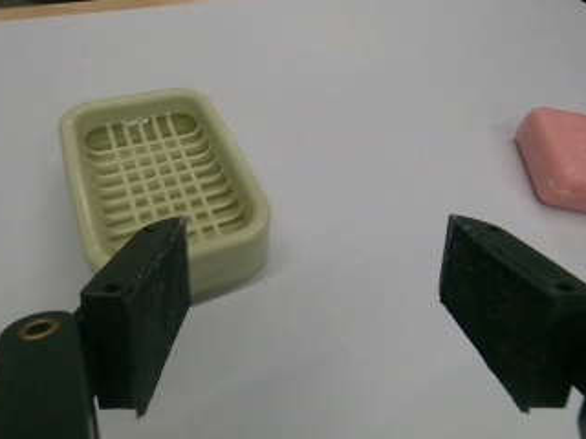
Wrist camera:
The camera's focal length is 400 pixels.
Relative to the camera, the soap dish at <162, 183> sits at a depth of 20.9 centimeters.
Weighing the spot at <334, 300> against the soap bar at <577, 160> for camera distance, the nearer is the spot at <334, 300>.
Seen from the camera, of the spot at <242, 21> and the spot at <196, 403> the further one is the spot at <242, 21>.
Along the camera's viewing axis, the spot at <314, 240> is 22.1 centimeters out.
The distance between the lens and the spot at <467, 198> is 25.9 centimeters.
